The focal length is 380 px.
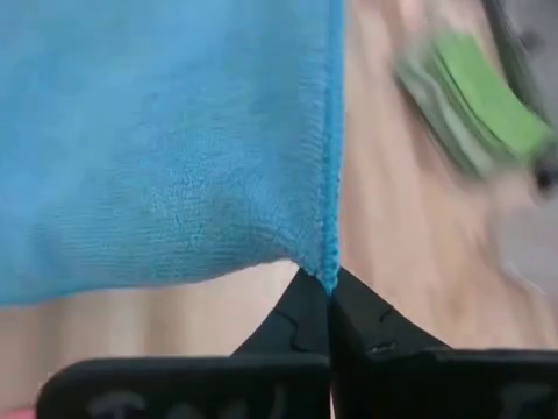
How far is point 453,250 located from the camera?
49.5 cm

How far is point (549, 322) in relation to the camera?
505mm

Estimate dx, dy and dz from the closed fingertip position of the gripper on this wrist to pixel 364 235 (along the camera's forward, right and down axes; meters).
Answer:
(0.351, 0.094, 0.013)

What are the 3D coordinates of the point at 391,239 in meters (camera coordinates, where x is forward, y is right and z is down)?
(0.471, 0.141, 0.037)

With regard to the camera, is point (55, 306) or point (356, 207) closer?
point (55, 306)

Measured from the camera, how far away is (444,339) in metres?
0.448

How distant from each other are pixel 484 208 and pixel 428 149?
11.6 cm

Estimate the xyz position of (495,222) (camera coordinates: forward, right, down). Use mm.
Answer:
(533, 310, 19)

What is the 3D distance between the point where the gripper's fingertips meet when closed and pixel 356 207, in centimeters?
37.1

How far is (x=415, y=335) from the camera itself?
6.4 cm

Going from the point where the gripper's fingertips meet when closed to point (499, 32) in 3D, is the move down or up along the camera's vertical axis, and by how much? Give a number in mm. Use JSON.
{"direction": "up", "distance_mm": 333}

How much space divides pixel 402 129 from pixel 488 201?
164mm

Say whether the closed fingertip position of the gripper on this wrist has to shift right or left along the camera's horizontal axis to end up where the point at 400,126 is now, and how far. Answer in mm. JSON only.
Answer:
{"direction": "right", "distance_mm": 163}

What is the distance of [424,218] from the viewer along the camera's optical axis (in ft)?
1.630

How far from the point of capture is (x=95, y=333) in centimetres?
34.1

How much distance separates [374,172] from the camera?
49.5cm

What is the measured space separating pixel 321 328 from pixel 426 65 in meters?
0.558

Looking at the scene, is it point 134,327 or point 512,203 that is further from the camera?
point 512,203

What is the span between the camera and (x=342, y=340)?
0.252ft

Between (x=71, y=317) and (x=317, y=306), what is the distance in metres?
0.337

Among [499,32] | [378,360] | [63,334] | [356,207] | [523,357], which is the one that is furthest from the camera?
[499,32]

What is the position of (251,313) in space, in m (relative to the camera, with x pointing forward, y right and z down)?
(0.389, -0.028, 0.108)

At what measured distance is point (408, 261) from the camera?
0.468m

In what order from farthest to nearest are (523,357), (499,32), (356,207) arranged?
(499,32) → (356,207) → (523,357)

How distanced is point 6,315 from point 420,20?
68.9 centimetres

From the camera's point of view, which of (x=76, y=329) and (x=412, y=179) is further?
(x=412, y=179)

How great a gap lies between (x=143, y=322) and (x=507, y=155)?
497 mm
